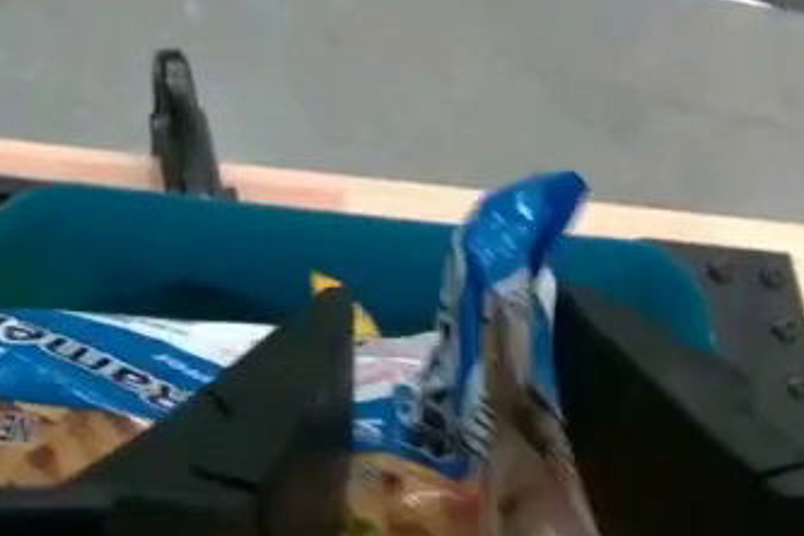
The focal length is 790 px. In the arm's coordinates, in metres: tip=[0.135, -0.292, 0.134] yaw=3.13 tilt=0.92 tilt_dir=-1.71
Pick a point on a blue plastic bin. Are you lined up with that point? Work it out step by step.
Blue plastic bin: pixel (208, 259)
Where the gripper would land, going straight down: (424, 397)
Offset right in the image ≈ -0.045 m
Offset up in the image ≈ 0.051 m
Image right, in the arm's axes = (cos(yaw), sin(yaw)) = (cos(3.13), sin(3.13)) = (-1.000, 0.012)
Image up, in the arm's axes = (-sin(yaw), cos(yaw)) = (-0.012, -1.000)
Move = offset right · image right + offset up · image up = -0.045 · (-1.000, 0.012) + 0.051 · (-0.012, -1.000) = (0.044, -0.052) m
Target = tip + move = (0.135, -0.292) + (0.044, -0.052) = (0.179, -0.344) m
Distance to move = √(0.044² + (-0.052)²) = 0.068 m
Lined up (within 0.02 m)? 0.068 ≥ 0.02, so no
